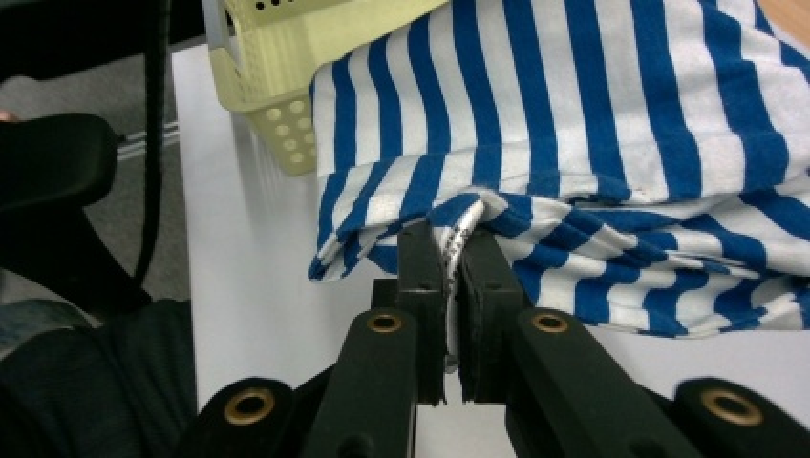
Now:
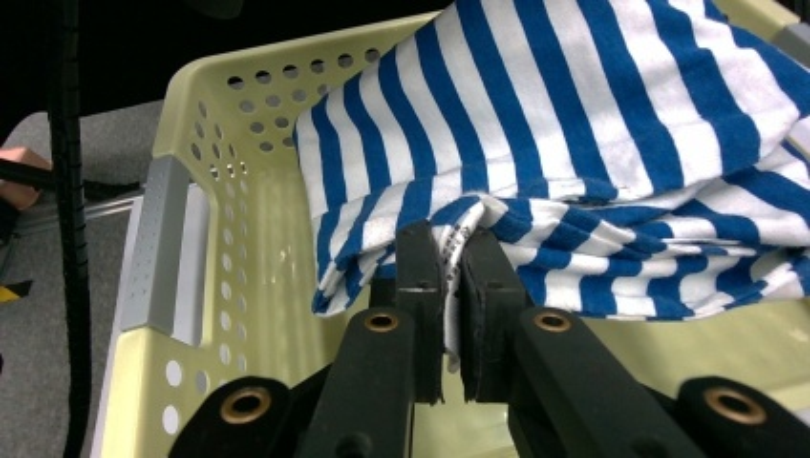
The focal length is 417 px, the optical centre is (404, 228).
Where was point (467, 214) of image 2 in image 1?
moved
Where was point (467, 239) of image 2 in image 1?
moved
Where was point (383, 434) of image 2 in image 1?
on the gripper
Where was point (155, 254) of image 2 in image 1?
[219, 22]
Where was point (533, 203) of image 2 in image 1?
moved
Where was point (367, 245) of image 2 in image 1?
moved
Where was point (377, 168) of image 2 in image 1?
moved
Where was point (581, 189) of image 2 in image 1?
moved
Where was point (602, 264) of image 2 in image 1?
moved
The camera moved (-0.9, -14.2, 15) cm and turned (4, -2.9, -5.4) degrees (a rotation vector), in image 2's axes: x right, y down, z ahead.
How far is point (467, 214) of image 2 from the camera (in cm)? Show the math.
In image 1: it moved, so can't triangulate
Estimated depth ≈ 10.0 cm
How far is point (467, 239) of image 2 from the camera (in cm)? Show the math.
In image 1: it moved, so can't triangulate
Estimated depth ≈ 9.7 cm
